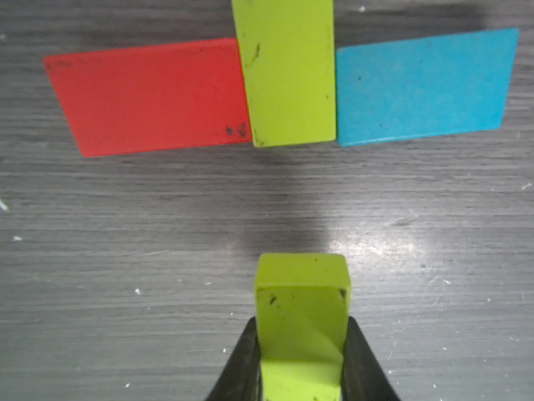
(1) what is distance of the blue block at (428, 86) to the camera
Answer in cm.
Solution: About 7.9 cm from the camera.
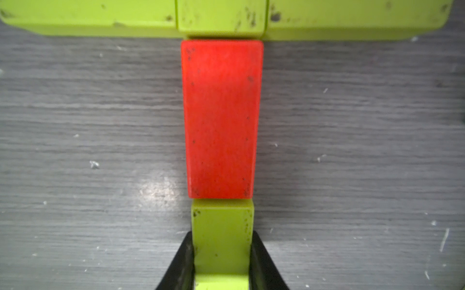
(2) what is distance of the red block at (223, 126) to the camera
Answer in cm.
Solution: About 6.2 cm from the camera.
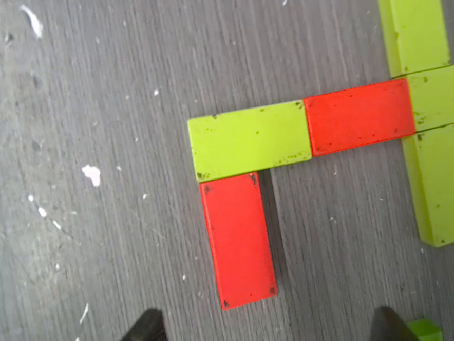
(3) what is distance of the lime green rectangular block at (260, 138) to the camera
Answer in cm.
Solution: About 17.1 cm from the camera.
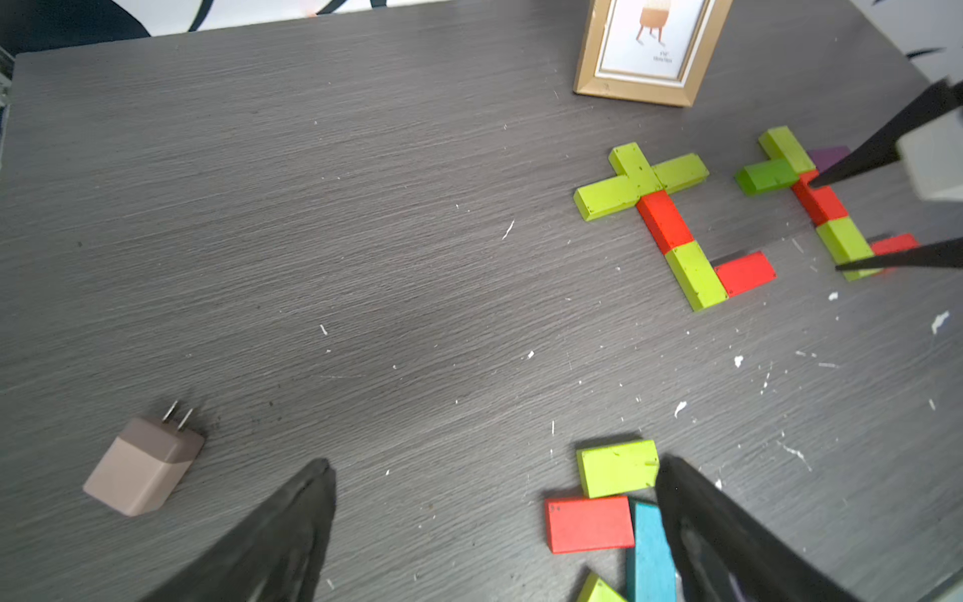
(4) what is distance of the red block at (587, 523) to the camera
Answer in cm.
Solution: About 23.9 cm from the camera.
